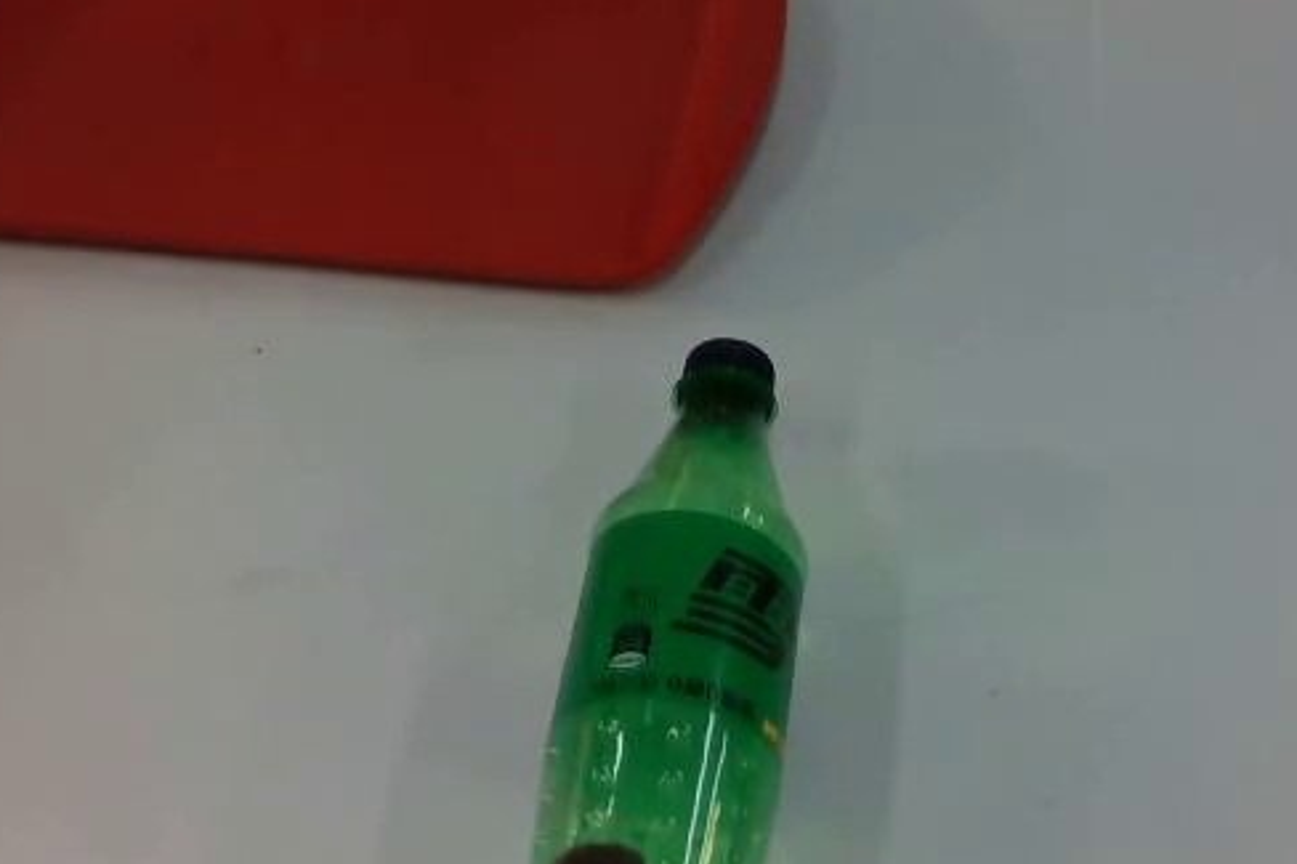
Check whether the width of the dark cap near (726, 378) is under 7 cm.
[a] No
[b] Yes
[b]
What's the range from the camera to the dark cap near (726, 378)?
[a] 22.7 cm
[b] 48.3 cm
[b]
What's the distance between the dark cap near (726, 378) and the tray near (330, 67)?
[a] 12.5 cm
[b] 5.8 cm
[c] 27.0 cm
[c]
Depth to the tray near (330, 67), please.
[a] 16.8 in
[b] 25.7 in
[b]
